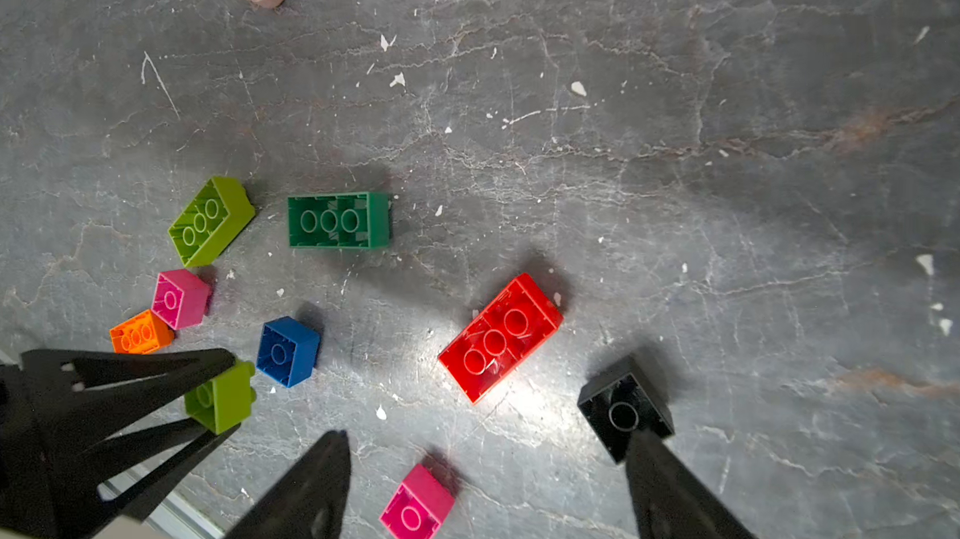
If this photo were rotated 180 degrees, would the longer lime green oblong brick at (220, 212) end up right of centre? Yes
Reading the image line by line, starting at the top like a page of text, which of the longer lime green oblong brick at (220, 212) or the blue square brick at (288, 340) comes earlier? The longer lime green oblong brick
